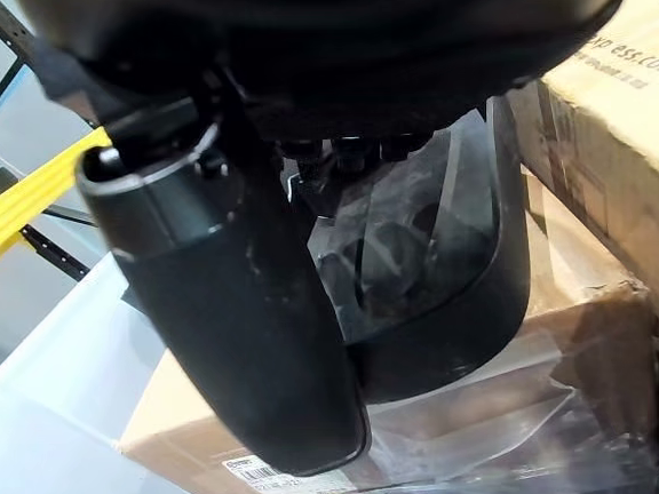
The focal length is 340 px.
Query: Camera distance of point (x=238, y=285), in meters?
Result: 0.061 meters
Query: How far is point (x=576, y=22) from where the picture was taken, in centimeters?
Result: 4.7 centimeters
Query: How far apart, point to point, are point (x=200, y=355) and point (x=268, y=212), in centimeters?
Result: 3.2 centimeters
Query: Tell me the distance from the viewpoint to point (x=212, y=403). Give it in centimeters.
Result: 7.5 centimeters
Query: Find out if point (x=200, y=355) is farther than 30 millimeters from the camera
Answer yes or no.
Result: yes
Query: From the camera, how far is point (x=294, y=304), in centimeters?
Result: 7.0 centimeters
